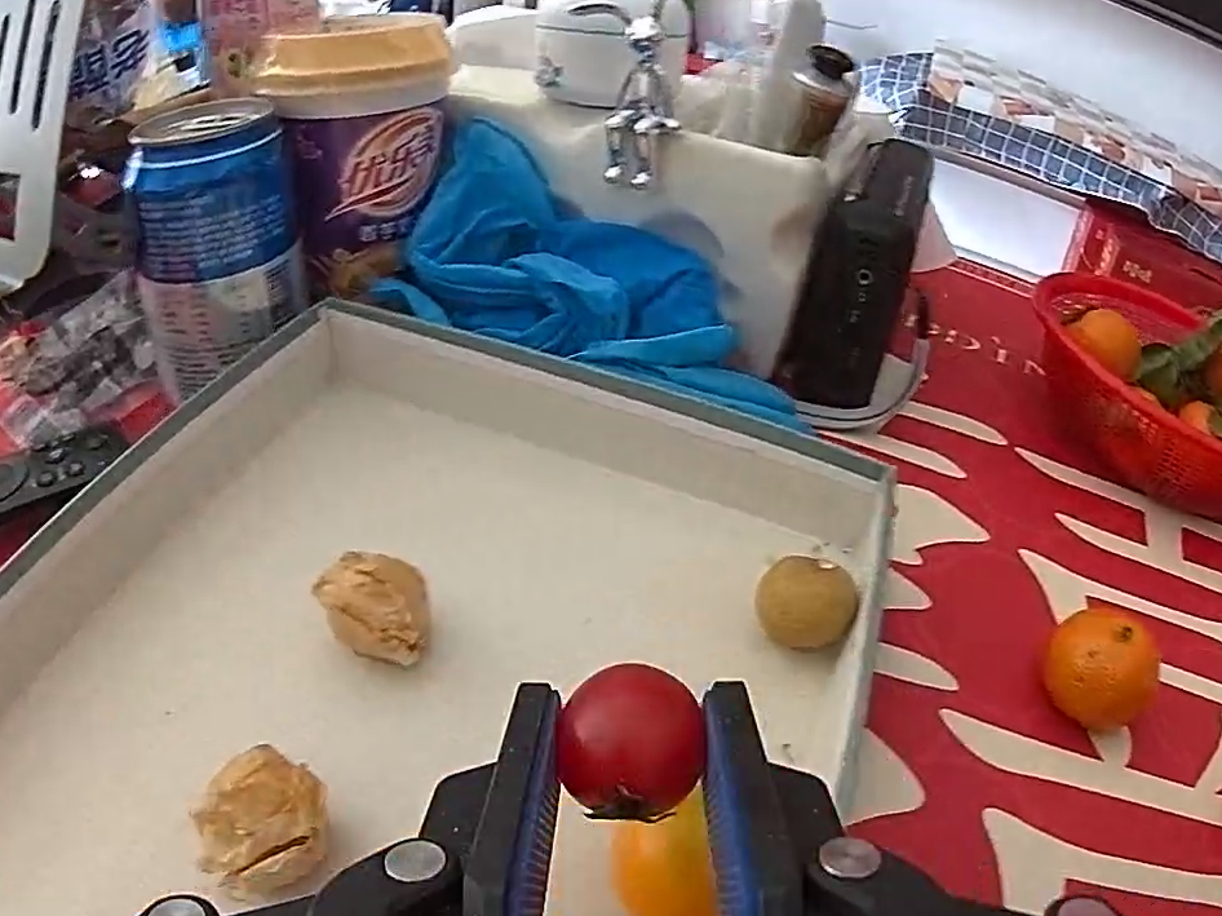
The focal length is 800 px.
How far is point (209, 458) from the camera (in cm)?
22.9
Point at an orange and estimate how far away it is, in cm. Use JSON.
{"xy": [667, 879], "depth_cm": 13.7}
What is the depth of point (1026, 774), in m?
0.193
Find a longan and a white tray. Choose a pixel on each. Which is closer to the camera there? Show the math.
Longan: pixel (805, 598), depth ~ 20.6 cm
White tray: pixel (583, 392), depth ~ 25.4 cm
Depths: 20.6 < 25.4
Closer to the camera: longan
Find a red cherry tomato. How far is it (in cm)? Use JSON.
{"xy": [631, 737], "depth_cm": 10.7}
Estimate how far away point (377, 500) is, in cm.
24.2
